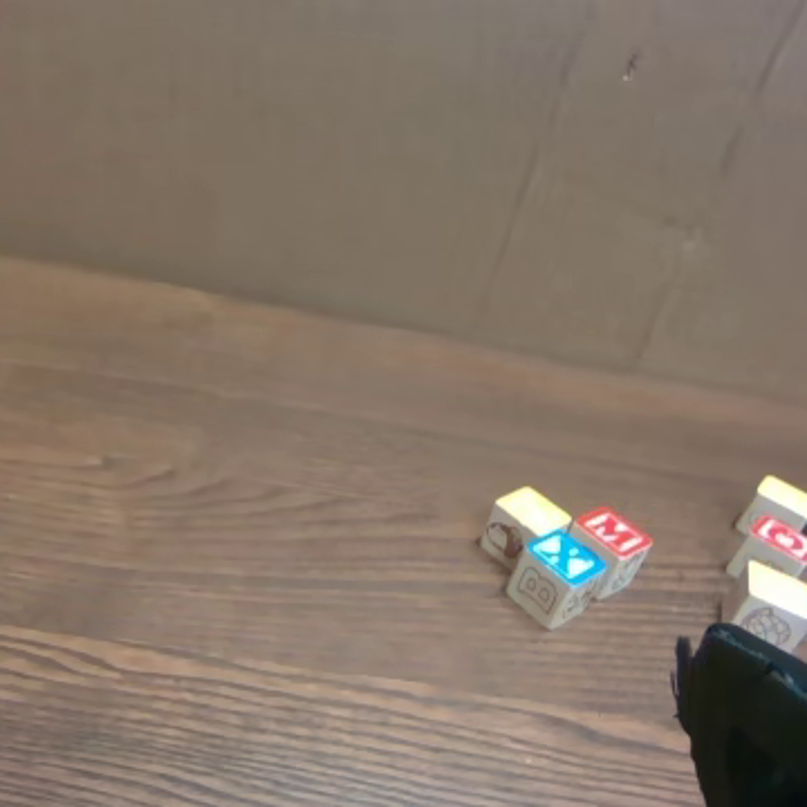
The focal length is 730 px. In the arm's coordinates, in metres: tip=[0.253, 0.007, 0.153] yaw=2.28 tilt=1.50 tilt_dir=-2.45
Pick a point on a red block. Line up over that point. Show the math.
Red block: at (613, 534)
Going straight down, the gripper lands: below the picture
Offset right in the picture ≈ 0.188 m
Offset up in the picture ≈ 0.219 m
Picture right, in the arm's axes = (cos(yaw), sin(yaw)) = (cos(2.28), sin(2.28)) = (-0.651, 0.759)
Picture up, in the arm's axes = (-sin(yaw), cos(yaw)) = (-0.759, -0.651)
Move = offset right × picture right + offset up × picture up = 0.188 × (-0.651, 0.759) + 0.219 × (-0.759, -0.651) = (-0.289, 0.000) m
Target = tip + move = (0.253, 0.007) + (-0.289, 0.000) = (-0.036, 0.007) m
Length of the move = √((-0.289)² + 0.000²) = 0.289 m
Lined up before the move (within 0.02 m)? 0.289 ≥ 0.02, so no
